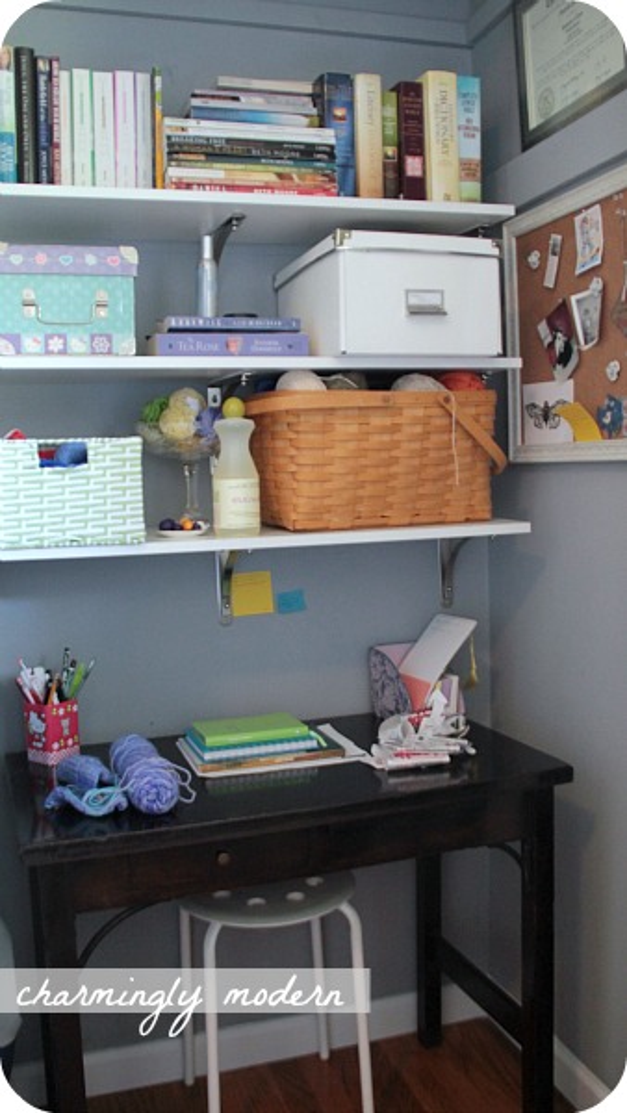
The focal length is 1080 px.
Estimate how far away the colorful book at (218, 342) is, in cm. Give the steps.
Edges: (147, 344), (308, 344)
Real span ≈ 28.6 cm
Span in pixels = 308 − 147 = 161 px
Distance = focal length × real span ÷ span in pixels = 1080 × 28.6 ÷ 161 = 191.9 cm
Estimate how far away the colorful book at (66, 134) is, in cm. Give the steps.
Edges: (65, 69), (66, 186)
Real span ≈ 19.9 cm
Span in pixels = √((66 − 65)² + (186 − 69)²) = 117 px
Distance = focal length × real span ÷ span in pixels = 1080 × 19.9 ÷ 117 = 183.7 cm
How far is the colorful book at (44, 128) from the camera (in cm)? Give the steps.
Edges: (42, 57), (44, 184)
Real span ≈ 21.5 cm
Span in pixels = √((44 − 42)² + (184 − 57)²) = 127 px
Distance = focal length × real span ÷ span in pixels = 1080 × 21.5 ÷ 127 = 182.8 cm
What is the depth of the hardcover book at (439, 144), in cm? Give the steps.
Edges: (437, 70), (441, 202)
Real span ≈ 25.2 cm
Span in pixels = √((441 − 437)² + (202 − 70)²) = 132 px
Distance = focal length × real span ÷ span in pixels = 1080 × 25.2 ÷ 132 = 206.2 cm
